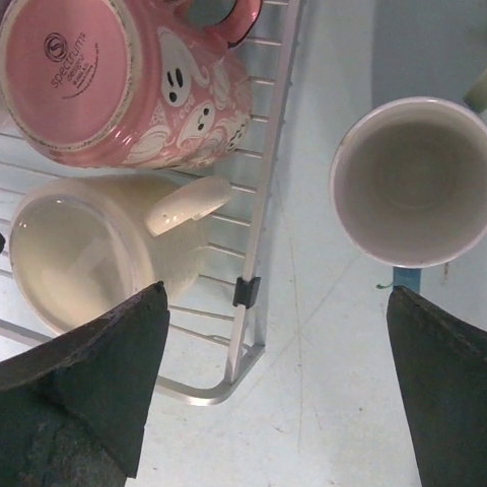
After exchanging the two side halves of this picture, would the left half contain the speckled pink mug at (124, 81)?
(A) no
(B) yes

(A) no

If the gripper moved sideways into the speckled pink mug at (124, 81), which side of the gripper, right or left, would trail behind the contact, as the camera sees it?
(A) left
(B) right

(B) right

